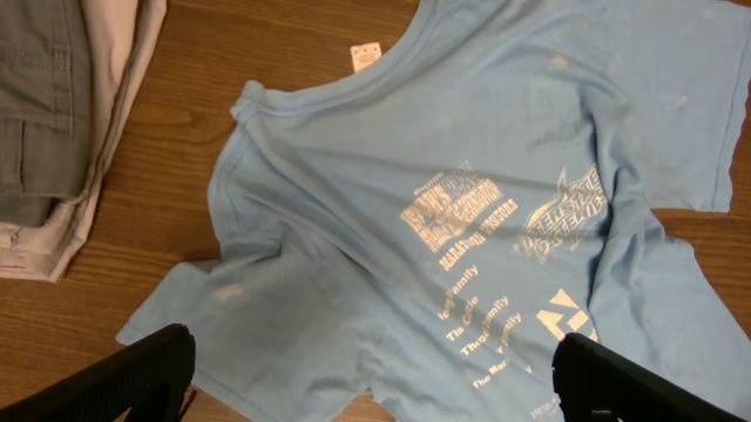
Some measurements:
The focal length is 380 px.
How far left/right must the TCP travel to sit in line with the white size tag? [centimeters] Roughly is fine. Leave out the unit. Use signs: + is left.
+1
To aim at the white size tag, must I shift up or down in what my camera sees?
up
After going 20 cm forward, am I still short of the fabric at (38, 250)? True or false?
false
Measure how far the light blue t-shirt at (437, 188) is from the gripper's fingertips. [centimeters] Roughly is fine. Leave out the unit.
26
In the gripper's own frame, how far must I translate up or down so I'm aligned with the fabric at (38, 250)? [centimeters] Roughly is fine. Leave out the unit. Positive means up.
-7
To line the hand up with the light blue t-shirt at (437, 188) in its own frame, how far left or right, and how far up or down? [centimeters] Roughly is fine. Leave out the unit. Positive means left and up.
-5, -6
